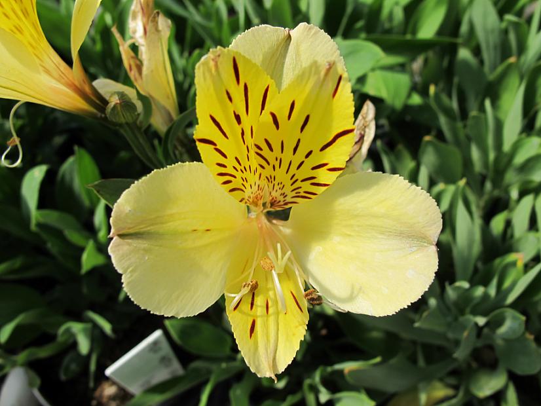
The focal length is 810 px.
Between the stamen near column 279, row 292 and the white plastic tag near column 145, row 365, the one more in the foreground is the stamen.
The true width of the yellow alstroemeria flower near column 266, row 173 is 3 in.
